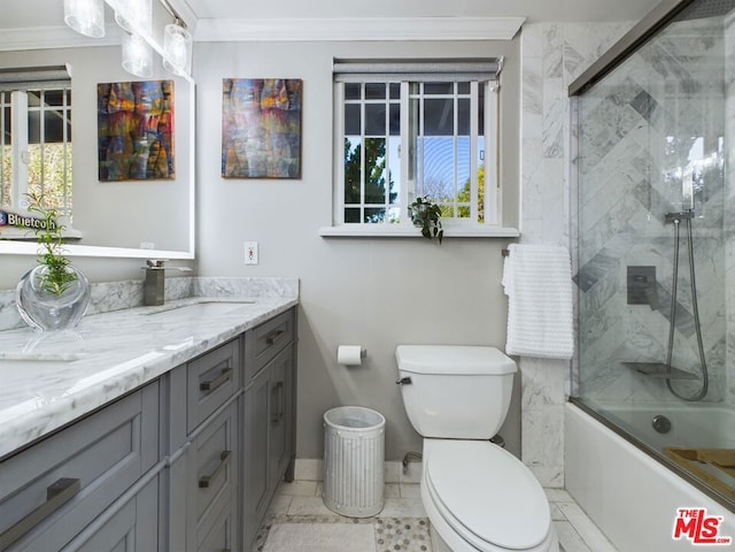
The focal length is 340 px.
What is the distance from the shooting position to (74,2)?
103cm

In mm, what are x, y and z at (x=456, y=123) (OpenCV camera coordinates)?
(462, -790, 1769)

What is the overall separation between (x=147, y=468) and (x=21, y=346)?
0.40m

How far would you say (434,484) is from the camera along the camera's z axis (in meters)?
1.07

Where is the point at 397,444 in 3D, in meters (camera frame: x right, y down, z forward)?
(0.15, 0.84, 1.70)

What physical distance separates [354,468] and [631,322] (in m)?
1.38

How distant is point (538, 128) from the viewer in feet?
5.51

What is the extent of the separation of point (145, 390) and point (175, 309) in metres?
0.76

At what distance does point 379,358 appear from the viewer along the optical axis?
170cm

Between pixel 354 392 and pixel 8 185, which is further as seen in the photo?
pixel 354 392

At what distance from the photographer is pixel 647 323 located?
1497 millimetres

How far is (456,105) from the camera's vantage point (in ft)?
5.79

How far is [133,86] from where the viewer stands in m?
1.34

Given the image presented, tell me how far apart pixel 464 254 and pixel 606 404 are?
36.4 inches

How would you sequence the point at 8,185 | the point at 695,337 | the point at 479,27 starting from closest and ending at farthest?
the point at 8,185 → the point at 695,337 → the point at 479,27

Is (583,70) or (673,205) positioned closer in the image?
(673,205)

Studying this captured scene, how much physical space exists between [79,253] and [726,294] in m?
2.35

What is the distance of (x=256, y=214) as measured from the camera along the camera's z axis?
5.65 ft

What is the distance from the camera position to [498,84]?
172cm

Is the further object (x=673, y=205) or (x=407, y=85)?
(x=407, y=85)

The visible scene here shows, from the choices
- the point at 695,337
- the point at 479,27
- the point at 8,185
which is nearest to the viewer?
the point at 8,185

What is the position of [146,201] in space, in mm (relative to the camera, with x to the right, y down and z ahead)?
(-922, -309, 1421)

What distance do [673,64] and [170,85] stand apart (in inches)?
83.0
